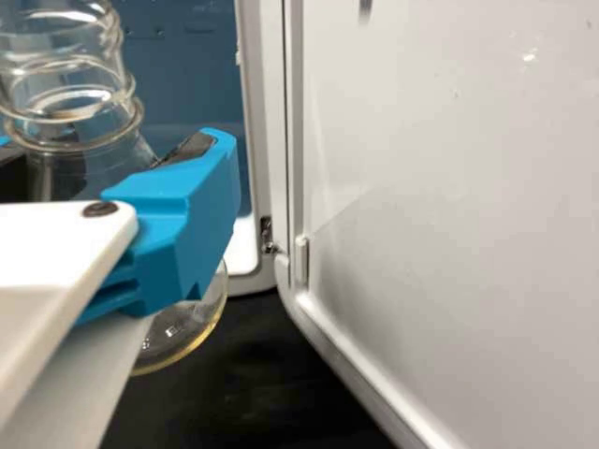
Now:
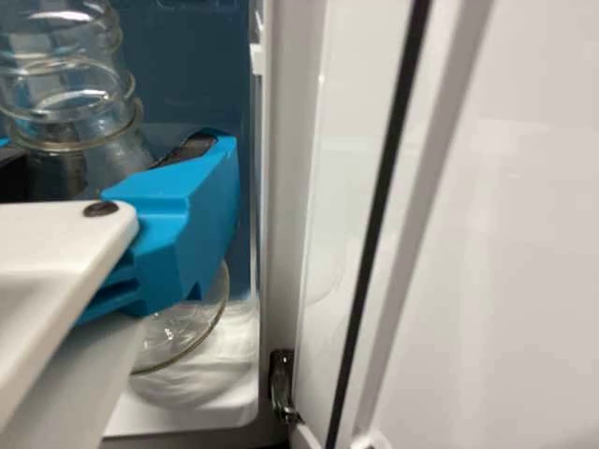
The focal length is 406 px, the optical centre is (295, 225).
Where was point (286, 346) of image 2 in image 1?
[267, 213]
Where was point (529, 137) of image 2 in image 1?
[318, 72]
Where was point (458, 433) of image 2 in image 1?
[325, 202]
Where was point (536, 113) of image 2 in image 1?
[318, 64]
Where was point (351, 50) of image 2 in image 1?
[271, 50]
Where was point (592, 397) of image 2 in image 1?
[345, 155]
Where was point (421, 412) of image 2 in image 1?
[315, 203]
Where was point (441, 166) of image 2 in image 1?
[302, 89]
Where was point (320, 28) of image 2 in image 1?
[261, 42]
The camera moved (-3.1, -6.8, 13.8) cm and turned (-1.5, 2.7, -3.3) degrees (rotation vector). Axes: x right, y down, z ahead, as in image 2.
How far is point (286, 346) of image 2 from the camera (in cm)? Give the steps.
Same point in image 1: (267, 213)
Lens distortion: small
With the camera's turn undone = (267, 213) rotated by (1.5, -2.7, 3.3) degrees = (249, 200)
Shift in y = 200 − 346 = -146 px
Pixels from centre = 200 − 225 = -25 px
Depth = (focal length × move down − pixels from centre × move ahead) / shift = (406 × (-6.8) − (-25) × 13.8) / (-146) = (-2760.8 − (-345)) / (-146) = -2415.8 / (-146) = 16.5 cm
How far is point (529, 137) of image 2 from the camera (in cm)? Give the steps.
Same point in image 1: (318, 72)
Lens distortion: small
With the camera's turn undone = (318, 72) rotated by (1.5, -2.7, 3.3) degrees = (308, 61)
Shift in x = 308 − 529 = -221 px
Pixels from centre = 308 − 295 = 13 px
Depth = (focal length × move right − pixels from centre × move ahead) / shift = (406 × (-3.1) − 13 × 13.8) / (-221) = (-1258.6 − 179.4) / (-221) = -1438 / (-221) = 6.5 cm
